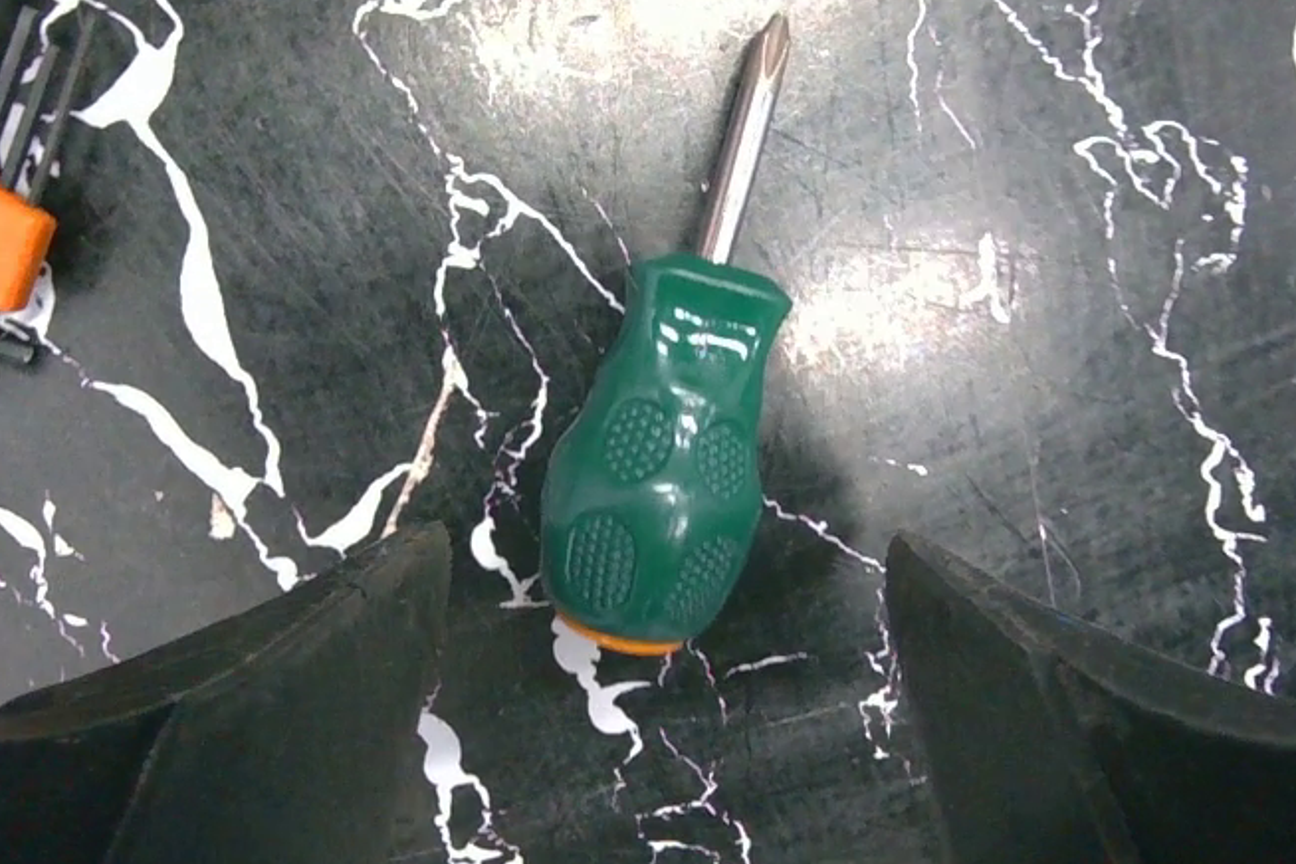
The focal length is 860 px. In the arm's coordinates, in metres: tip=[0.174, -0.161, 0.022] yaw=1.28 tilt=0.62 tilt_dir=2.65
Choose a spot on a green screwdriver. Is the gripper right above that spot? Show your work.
Green screwdriver: pixel (652, 478)
Spot straight below the gripper: (662, 547)
Error right in the image ~ -0.004 m
Error up in the image ~ 0.020 m
Image right, in the arm's axes = (cos(yaw), sin(yaw)) = (cos(1.28), sin(1.28)) = (0.287, 0.958)
Image up, in the arm's axes = (-sin(yaw), cos(yaw)) = (-0.958, 0.287)
Move = error right * image right + error up * image up = -0.004 * (0.287, 0.958) + 0.020 * (-0.958, 0.287) = (-0.020, 0.002) m
Goal = tip + move = (0.174, -0.161) + (-0.020, 0.002) = (0.154, -0.159) m
Length of the move = sqrt((-0.020)**2 + 0.002**2) = 0.02010 m
Lined up (within 0.02 m)? 0.02010 >= 0.02, so no
